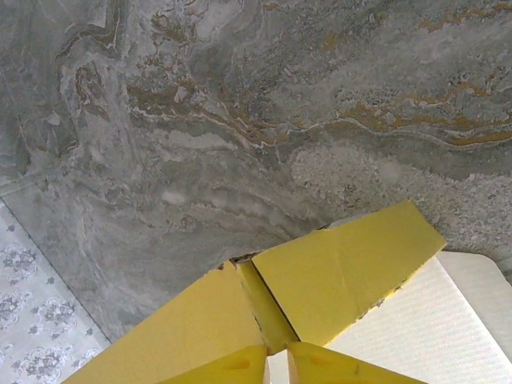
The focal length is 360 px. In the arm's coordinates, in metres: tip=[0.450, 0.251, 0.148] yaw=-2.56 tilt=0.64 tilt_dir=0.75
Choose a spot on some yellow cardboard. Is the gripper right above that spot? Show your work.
Yellow cardboard: at (323, 278)
Where the gripper would land: (435, 182)
Error right in the picture ≈ -0.010 m
Error up in the picture ≈ -0.002 m
Picture right, in the arm's axes = (cos(yaw), sin(yaw)) = (cos(-2.56), sin(-2.56)) = (-0.836, -0.549)
Picture up, in the arm's axes = (-sin(yaw), cos(yaw)) = (0.549, -0.836)
Move = error right * picture right + error up * picture up = -0.010 * (-0.836, -0.549) + (-0.002) * (0.549, -0.836) = (0.007, 0.007) m
Goal = tip + move = (0.450, 0.251) + (0.007, 0.007) = (0.457, 0.258) m
Length of the move = sqrt(0.007^2 + 0.007^2) = 0.010 m
Lined up (within 0.02 m)? 0.010 < 0.02, so yes
